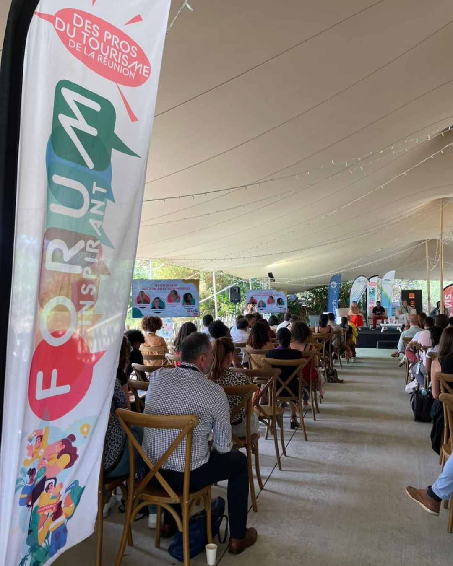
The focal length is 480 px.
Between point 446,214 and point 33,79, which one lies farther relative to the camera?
point 446,214

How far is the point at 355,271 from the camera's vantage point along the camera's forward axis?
22781 millimetres

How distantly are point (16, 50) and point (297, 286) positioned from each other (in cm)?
2432

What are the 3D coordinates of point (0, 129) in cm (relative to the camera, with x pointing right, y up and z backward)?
(-53, 36, -111)

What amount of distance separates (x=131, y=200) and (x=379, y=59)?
3.14m

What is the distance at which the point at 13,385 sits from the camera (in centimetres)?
120

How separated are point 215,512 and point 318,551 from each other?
0.58 m

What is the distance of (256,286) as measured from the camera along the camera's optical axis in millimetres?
23672

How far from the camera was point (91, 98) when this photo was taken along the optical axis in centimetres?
137

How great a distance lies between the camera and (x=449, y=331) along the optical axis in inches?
134

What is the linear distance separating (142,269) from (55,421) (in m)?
31.2

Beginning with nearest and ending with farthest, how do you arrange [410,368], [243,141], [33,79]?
[33,79]
[243,141]
[410,368]

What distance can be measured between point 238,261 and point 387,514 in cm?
1170

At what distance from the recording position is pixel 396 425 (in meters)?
4.80

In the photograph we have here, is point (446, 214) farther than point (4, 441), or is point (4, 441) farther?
point (446, 214)

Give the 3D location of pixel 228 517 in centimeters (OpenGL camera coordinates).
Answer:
(1, -133, -270)

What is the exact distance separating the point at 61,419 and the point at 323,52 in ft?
10.3

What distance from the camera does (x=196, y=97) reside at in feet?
11.3

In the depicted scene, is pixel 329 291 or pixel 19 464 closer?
pixel 19 464

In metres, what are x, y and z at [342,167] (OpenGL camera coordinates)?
(1.56, 1.56, -6.43)

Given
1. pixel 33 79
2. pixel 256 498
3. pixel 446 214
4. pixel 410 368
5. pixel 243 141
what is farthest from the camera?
pixel 446 214

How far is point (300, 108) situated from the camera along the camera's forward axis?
13.8ft

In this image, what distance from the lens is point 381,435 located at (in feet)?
14.7
